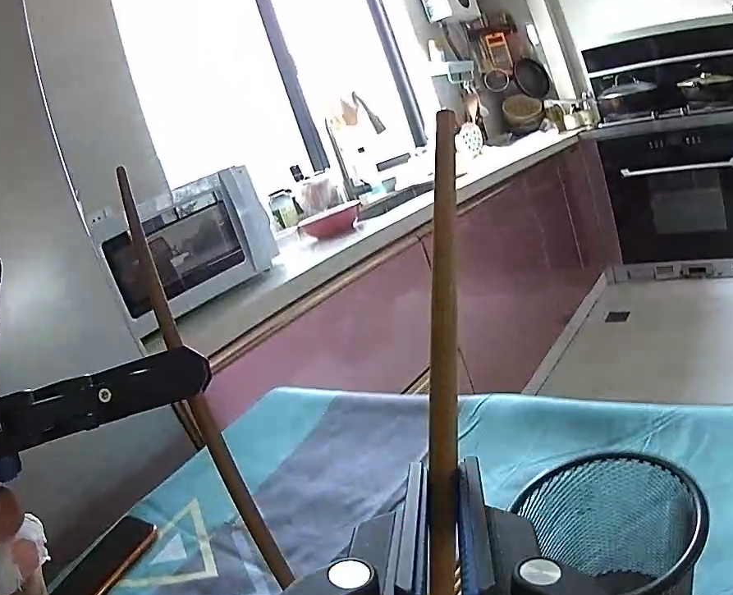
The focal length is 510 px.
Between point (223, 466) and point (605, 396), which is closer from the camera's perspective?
point (223, 466)

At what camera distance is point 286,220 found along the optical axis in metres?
1.644

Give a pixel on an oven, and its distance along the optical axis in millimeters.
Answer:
(689,189), 1889 millimeters

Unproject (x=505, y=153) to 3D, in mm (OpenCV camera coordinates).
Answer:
(568, -618, 2020)

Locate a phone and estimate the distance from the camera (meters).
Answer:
(103, 570), 0.397 meters

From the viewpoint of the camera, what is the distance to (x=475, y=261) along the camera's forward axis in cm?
143.5

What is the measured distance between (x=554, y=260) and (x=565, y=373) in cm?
44.2

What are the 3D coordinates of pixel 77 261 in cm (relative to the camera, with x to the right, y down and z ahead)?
(-38.4, -5.7, 58.9)

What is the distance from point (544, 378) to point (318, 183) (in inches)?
41.32

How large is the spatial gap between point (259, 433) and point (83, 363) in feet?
0.866

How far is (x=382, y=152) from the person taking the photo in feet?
7.407

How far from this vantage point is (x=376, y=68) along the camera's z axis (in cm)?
226.9

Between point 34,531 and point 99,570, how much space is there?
28.6 centimetres

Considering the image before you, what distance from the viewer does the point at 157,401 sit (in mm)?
173

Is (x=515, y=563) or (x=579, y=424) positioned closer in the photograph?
(x=515, y=563)

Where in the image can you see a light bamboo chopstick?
(443, 320)

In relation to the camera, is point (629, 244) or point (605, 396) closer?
point (605, 396)

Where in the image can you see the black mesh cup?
(607, 525)

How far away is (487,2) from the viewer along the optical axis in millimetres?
2522

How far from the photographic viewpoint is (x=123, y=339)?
0.632 meters

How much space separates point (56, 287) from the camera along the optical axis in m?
0.564
